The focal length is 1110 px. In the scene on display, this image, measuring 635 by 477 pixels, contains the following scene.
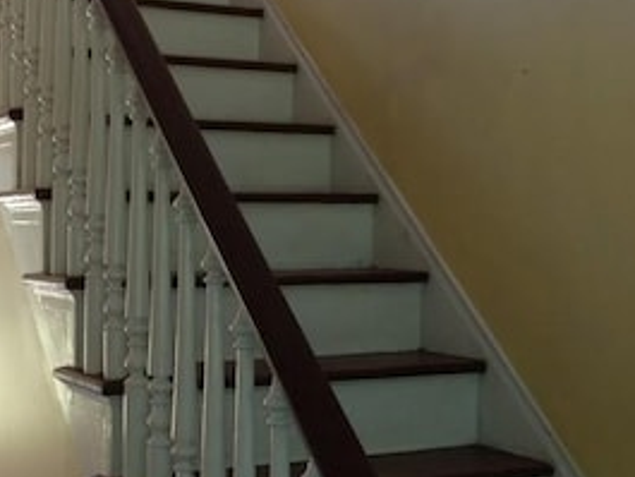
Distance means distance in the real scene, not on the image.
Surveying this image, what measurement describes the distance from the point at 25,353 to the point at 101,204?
681 millimetres

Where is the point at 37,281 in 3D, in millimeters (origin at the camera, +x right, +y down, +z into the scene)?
(-647, 99, 2514)

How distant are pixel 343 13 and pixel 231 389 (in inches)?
54.1

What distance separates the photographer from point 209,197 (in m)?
1.78

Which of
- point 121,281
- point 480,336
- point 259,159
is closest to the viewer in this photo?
point 121,281

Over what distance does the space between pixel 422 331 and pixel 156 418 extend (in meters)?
0.98

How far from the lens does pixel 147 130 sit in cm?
204

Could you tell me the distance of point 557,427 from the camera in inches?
93.3

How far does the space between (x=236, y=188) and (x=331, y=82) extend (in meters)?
0.45

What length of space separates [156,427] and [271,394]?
1.49 feet

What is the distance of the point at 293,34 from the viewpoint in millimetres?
3349

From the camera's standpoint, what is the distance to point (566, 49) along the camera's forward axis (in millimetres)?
2374

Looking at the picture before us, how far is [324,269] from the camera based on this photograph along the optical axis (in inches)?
112

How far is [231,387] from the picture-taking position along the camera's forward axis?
2137 mm

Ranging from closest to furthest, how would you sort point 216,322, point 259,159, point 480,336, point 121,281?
1. point 216,322
2. point 121,281
3. point 480,336
4. point 259,159

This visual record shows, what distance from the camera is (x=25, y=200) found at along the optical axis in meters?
2.59

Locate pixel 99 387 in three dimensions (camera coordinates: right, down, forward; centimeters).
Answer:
(-42, 29, 212)

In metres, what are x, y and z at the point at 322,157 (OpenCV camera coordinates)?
(0.01, -0.22, 3.12)

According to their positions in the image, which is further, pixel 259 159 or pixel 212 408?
pixel 259 159

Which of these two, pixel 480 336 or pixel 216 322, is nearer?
pixel 216 322

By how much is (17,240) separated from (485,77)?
1189mm

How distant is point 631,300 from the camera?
7.18 feet

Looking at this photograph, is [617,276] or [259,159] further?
[259,159]
